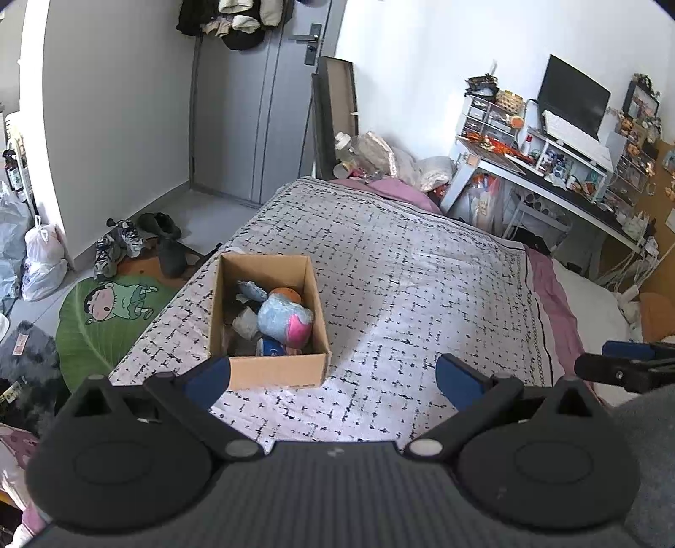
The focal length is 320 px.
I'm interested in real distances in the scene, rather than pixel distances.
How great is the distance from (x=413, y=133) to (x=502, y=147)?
0.418 meters

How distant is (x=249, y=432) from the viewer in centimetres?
38.3

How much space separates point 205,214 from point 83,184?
0.722 meters

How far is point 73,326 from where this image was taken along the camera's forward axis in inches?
34.62

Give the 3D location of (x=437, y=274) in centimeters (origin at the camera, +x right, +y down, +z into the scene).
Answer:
(24.0, -1.7, 70.9)

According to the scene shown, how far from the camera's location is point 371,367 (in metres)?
0.495

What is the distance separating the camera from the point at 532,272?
824 millimetres

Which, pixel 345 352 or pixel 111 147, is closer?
pixel 345 352

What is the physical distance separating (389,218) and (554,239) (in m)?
0.916

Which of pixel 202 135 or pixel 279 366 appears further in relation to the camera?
pixel 202 135

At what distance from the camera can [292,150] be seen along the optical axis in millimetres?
1496

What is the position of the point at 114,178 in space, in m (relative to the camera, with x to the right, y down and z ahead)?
(-1.032, -0.487, 1.161)

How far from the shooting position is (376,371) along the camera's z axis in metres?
0.490

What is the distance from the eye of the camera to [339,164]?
1137 millimetres

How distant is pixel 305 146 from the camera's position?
1.462m

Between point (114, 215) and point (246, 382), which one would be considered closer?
point (246, 382)

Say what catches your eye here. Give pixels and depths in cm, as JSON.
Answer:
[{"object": "brown cardboard box", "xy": [270, 371], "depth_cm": 39.3}, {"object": "big bed", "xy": [414, 270], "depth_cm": 71.1}, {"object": "green leaf rug", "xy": [106, 321], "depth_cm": 95.1}, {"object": "dark screen", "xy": [574, 97], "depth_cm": 88.4}, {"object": "table", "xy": [540, 181], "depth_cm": 88.0}]

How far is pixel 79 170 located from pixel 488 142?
1650 mm
